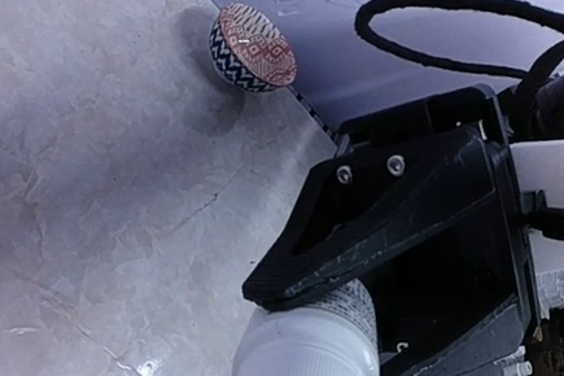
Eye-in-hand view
Q: Jaw opening for the patterned bowl?
A: 4.1 inches
Q: distance camera the patterned bowl
A: 18.6 inches
